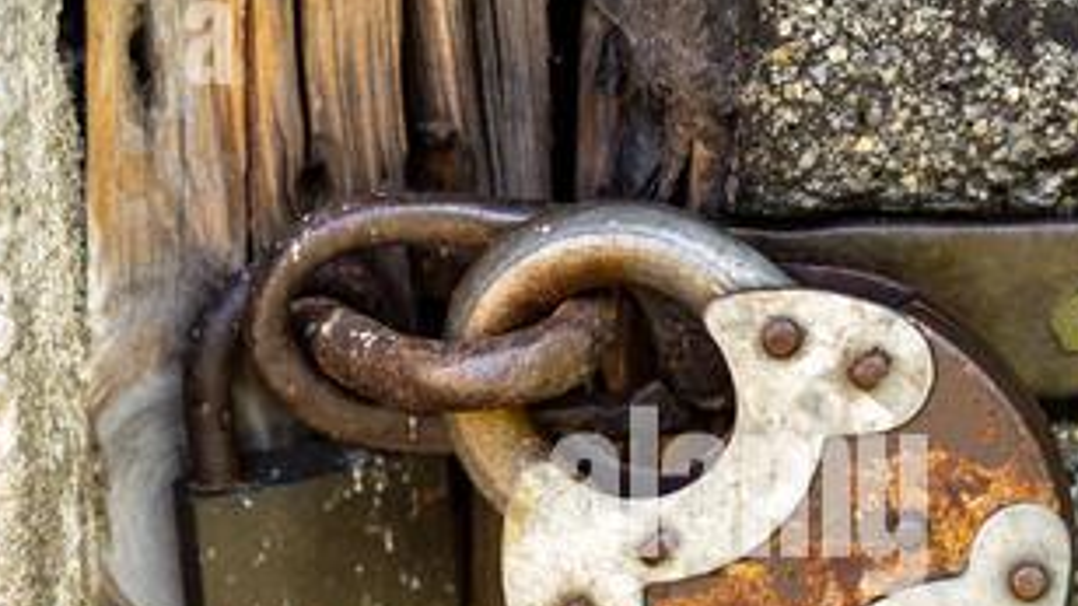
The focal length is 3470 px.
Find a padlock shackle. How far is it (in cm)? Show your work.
Position in the image: (572, 274)
Opposite edges: (453, 418), (698, 218)
Span in the image = sqrt((698 - 453)^2 + (418 - 218)^2) = 316 px
Actual span ≈ 4.8 cm
Distance from the camera = focal length * actual span / span in the image = 3470 * 4.8 / 316 = 52.7 cm
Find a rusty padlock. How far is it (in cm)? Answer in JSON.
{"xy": [750, 537], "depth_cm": 54.4}
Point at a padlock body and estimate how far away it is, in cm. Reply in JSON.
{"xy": [813, 593], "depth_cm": 54.6}
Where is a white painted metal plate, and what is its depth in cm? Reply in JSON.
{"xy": [722, 499], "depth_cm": 54.1}
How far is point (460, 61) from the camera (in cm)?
57.8
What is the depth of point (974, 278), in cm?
56.1
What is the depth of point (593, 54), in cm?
57.9
